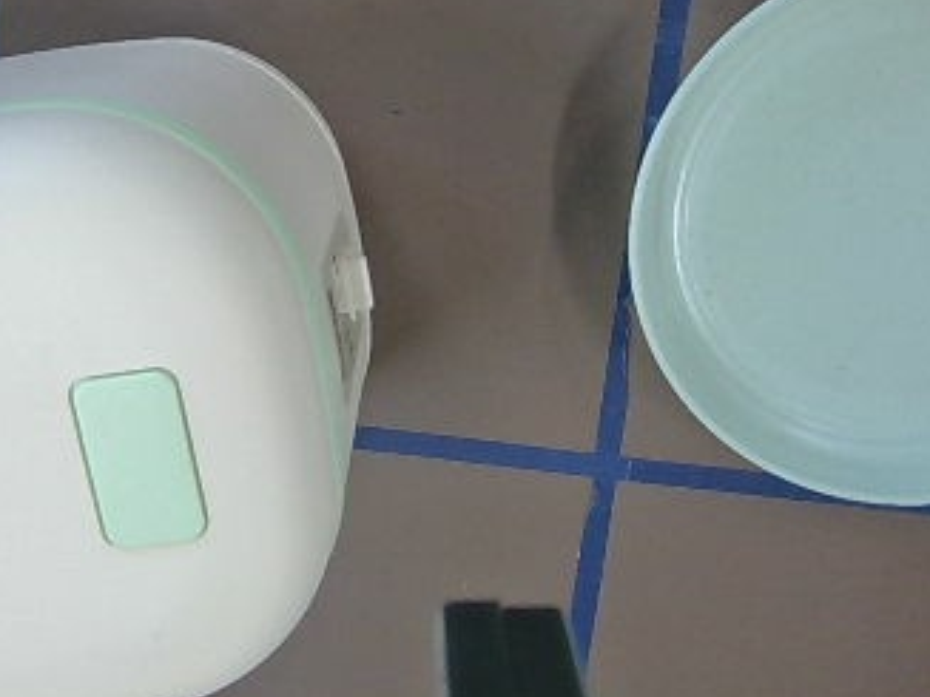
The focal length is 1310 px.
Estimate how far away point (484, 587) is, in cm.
52.5
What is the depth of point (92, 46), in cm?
43.8
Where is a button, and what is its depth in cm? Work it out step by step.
Location: (129, 411)
Endpoints: (88, 471), (188, 449)
Size in the image = √((188 − 88)² + (471 − 449)²) = 102 px
True size ≈ 2.5 cm
Depth = focal length × true size / size in the image = 1310 × 2.5 / 102 = 32.1 cm
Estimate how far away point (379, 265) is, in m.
0.49
